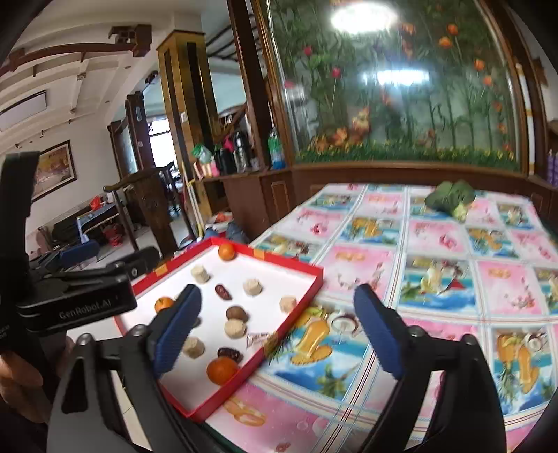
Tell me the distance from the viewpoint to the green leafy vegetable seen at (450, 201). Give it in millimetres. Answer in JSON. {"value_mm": 379}
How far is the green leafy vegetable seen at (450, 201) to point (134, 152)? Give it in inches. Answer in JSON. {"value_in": 157.0}
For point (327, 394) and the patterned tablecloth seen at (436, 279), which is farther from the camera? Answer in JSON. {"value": "patterned tablecloth seen at (436, 279)"}
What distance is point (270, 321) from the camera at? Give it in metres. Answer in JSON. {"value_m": 0.255}
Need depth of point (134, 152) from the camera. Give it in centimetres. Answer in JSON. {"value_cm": 289.4}
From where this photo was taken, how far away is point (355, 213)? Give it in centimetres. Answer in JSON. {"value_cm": 52.5}
